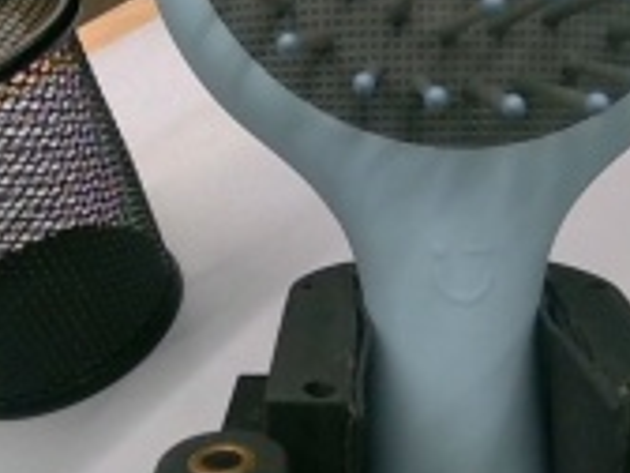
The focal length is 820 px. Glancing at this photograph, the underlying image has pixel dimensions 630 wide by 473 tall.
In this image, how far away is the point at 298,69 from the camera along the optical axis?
0.088 m

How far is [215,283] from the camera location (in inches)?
10.56

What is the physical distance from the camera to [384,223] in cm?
9.1

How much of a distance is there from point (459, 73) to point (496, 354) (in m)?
0.031

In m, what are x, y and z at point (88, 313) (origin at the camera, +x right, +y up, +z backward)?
(-0.063, -0.022, -0.231)

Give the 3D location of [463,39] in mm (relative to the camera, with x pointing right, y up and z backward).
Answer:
(16, 20, -85)

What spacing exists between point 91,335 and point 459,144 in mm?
171

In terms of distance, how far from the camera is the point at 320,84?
88mm

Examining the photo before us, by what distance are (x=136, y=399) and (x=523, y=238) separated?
16.8 centimetres

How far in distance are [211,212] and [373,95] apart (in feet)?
0.718

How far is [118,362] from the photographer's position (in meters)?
0.241

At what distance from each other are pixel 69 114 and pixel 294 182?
0.358ft

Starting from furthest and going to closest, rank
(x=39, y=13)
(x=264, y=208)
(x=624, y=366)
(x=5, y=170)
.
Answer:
1. (x=264, y=208)
2. (x=39, y=13)
3. (x=5, y=170)
4. (x=624, y=366)

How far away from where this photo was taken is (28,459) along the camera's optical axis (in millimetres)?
225

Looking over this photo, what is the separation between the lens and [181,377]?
23.7 cm

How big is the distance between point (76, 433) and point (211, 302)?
0.191 feet

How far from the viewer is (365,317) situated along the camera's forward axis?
94mm

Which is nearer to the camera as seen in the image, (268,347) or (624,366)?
(624,366)

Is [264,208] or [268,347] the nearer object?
[268,347]

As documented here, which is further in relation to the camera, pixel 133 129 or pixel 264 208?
pixel 133 129

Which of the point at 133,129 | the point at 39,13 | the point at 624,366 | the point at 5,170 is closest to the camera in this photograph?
the point at 624,366

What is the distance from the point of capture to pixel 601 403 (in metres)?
0.075

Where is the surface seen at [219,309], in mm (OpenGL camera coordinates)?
(-30, -23, -258)
